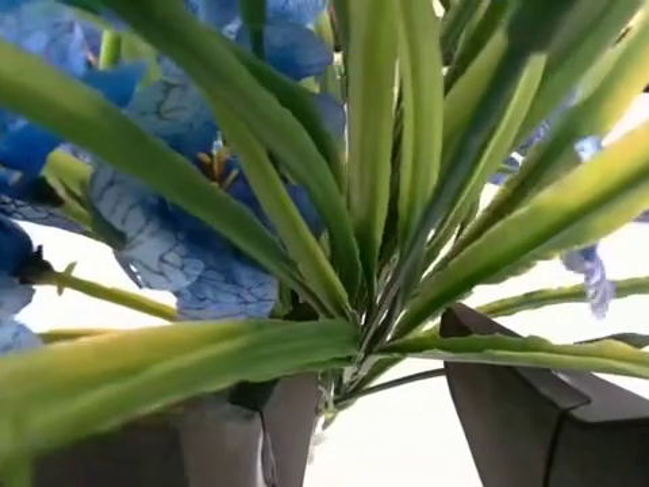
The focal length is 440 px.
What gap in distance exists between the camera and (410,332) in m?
0.099

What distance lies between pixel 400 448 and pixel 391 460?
0.033 feet

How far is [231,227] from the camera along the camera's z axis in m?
0.088

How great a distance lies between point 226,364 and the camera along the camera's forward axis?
7.1 centimetres

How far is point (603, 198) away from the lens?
8.0cm

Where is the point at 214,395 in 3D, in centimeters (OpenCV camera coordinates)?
(-1.6, 2.2, 6.3)

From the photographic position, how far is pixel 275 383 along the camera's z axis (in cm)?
6.6

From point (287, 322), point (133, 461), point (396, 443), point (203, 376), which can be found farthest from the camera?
point (396, 443)

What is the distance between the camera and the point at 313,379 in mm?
88

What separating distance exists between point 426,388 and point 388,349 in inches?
9.19

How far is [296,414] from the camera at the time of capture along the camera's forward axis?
7.6 centimetres

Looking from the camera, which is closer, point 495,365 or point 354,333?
point 495,365

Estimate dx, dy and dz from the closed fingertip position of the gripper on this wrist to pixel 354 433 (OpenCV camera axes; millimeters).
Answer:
(7, 112, 192)

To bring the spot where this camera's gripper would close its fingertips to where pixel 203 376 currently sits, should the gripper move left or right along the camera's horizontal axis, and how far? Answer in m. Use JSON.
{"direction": "left", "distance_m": 0.033}

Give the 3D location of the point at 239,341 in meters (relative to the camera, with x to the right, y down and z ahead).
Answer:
(-0.015, 0.017, 0.077)

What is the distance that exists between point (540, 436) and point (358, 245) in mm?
49

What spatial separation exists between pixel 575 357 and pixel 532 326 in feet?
0.931

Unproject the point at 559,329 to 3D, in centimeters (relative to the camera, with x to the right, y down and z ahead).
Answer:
(17.8, 6.5, 32.3)

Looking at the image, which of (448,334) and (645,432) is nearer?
(645,432)

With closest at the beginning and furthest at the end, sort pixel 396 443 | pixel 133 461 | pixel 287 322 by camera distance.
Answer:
pixel 133 461, pixel 287 322, pixel 396 443

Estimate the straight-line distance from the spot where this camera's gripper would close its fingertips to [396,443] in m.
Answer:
0.223

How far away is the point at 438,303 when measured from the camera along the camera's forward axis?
96mm

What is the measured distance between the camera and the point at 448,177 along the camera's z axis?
8.7 cm

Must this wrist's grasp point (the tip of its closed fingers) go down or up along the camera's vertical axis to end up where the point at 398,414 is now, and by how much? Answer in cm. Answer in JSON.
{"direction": "down", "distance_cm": 10.0}

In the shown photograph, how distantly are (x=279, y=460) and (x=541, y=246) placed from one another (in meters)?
0.063

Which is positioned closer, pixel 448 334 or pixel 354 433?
pixel 448 334
